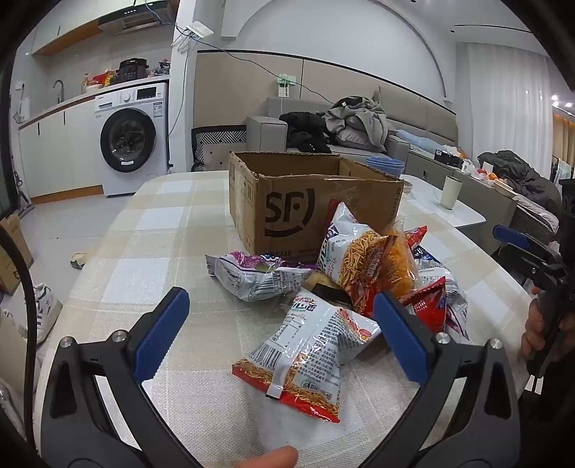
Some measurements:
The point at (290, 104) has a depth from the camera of 2.647m.
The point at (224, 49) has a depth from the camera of 2.065m.
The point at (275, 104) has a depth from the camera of 2.618m.
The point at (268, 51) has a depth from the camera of 2.220m.
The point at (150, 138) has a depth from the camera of 1.869m.
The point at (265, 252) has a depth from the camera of 0.334m.
